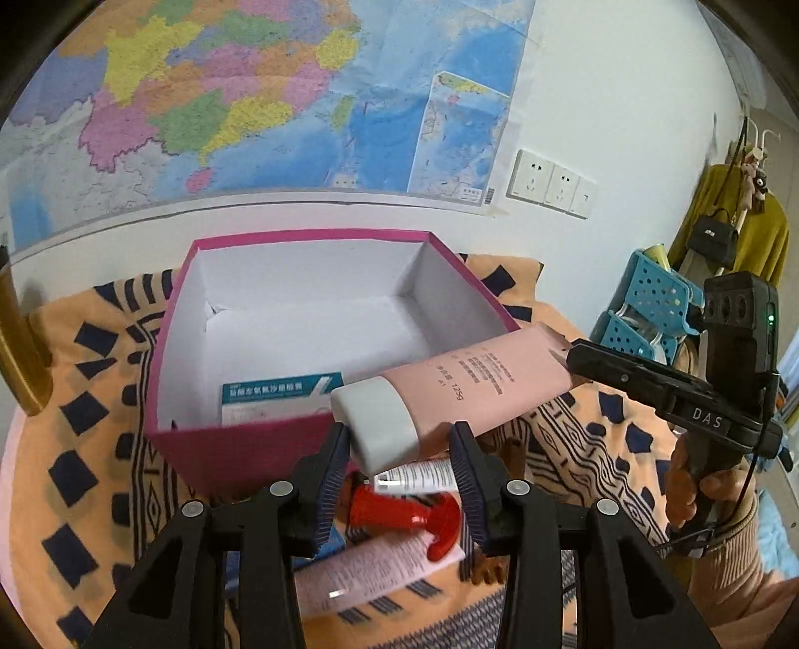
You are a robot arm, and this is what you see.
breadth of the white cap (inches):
0.9
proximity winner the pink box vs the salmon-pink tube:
salmon-pink tube
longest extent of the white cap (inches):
1.5
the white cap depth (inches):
4.7
